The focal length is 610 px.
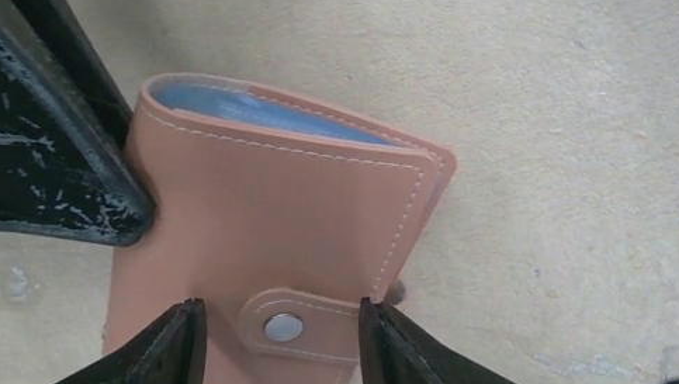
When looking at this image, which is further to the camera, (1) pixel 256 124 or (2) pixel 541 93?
(2) pixel 541 93

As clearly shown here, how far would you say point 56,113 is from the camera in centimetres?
11.0

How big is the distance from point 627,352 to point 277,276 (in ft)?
0.398

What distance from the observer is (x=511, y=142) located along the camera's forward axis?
0.194m

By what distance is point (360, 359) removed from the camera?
15.5 cm

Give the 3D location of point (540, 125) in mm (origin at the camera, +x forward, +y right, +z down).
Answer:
(193, 61, -20)

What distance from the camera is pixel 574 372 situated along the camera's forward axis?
0.664 feet

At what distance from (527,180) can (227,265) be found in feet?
0.331

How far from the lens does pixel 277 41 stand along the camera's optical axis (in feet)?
0.637

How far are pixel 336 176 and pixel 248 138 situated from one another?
2.1cm

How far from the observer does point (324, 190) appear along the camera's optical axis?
13.8cm

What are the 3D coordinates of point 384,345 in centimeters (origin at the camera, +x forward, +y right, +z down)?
(11.7, 0.8, 2.9)

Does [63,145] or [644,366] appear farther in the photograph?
[644,366]

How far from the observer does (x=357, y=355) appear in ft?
0.544

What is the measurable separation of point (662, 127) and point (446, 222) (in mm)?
71

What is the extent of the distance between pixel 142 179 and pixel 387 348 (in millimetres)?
65

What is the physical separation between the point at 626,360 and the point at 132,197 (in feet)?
0.530

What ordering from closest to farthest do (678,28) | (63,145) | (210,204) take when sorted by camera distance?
(63,145) → (210,204) → (678,28)

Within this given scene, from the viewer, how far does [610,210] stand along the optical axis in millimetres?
195

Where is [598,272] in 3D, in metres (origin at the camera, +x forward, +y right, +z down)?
(0.198, 0.080, 0.025)

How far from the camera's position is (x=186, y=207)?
137 millimetres

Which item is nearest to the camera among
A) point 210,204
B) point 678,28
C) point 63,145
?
point 63,145

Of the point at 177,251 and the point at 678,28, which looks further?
the point at 678,28
